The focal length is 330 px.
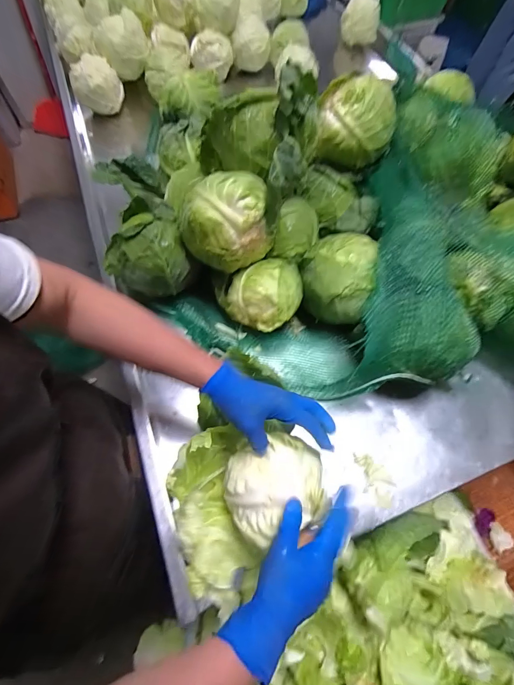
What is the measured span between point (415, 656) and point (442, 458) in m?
0.370

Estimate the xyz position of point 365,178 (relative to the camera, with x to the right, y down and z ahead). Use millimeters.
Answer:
(219, -333, 665)

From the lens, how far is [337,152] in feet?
2.037

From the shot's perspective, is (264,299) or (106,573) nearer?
(106,573)

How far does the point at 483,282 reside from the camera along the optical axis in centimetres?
55.5

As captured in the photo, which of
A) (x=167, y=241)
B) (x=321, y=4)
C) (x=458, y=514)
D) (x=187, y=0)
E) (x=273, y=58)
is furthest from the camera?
(x=321, y=4)

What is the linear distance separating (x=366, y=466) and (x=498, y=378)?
33.1 centimetres

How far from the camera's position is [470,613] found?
0.606 m

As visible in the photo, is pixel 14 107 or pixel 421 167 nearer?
pixel 421 167

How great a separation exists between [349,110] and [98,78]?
2.140ft

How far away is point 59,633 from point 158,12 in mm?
1266

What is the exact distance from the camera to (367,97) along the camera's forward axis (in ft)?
1.854

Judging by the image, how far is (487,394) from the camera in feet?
2.030

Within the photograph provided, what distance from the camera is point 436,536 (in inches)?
23.57

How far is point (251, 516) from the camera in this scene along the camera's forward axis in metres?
0.403

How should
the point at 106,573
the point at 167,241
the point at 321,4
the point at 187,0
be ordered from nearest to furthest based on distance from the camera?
the point at 106,573
the point at 167,241
the point at 187,0
the point at 321,4

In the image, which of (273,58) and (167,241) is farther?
(273,58)

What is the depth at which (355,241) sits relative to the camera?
553 millimetres

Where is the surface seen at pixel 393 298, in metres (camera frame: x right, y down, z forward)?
(0.214, -0.069, 0.512)

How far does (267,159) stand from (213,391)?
0.386 metres

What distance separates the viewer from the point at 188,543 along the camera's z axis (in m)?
0.400

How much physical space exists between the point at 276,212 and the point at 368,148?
0.902ft

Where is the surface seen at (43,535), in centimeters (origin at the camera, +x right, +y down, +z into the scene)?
(-17.2, 15.5, 26.4)
